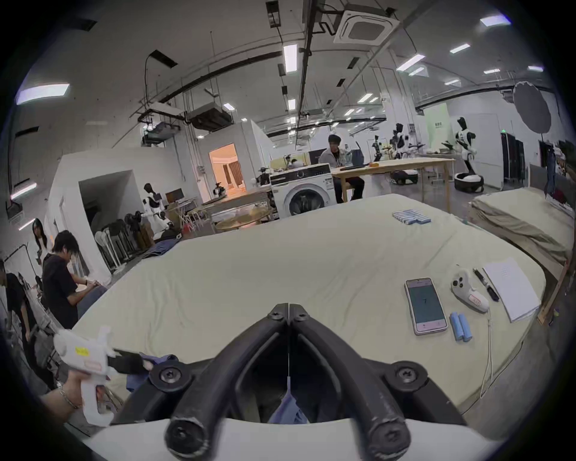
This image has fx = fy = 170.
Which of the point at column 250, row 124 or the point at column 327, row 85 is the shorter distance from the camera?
The point at column 250, row 124.
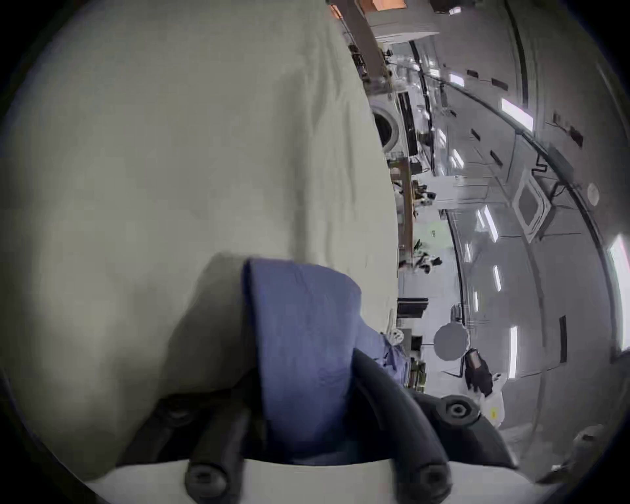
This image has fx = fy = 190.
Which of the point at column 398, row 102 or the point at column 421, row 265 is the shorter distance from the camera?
The point at column 398, row 102.
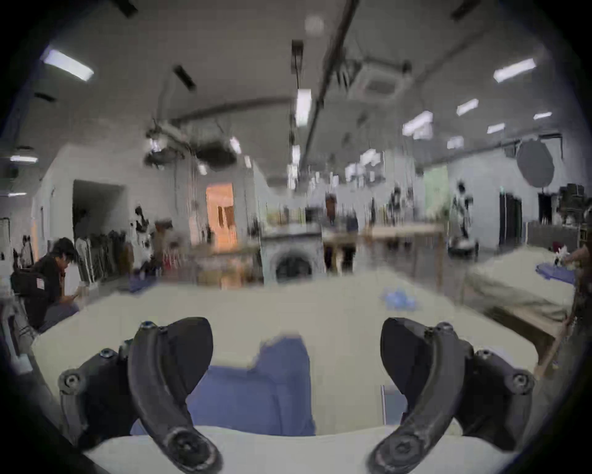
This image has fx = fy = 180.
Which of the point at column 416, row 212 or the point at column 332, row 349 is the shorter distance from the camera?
The point at column 332, row 349.
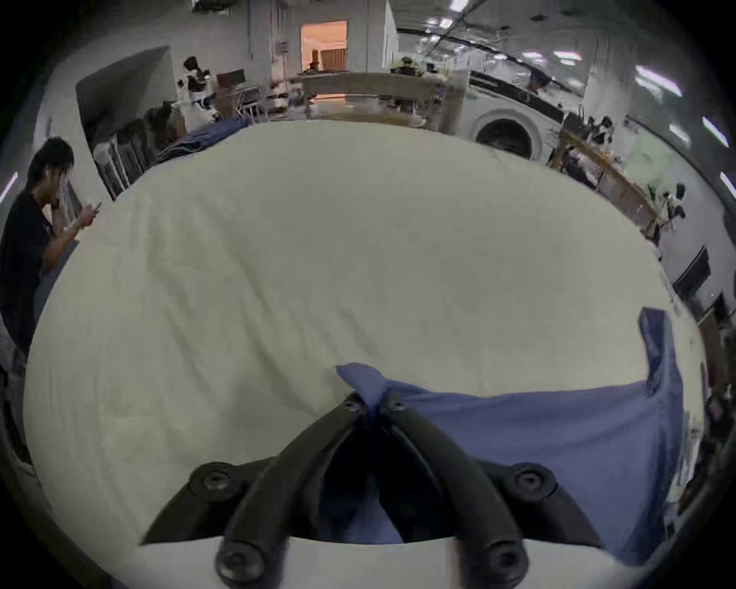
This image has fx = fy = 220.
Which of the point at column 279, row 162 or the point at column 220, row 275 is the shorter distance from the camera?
The point at column 220, row 275.
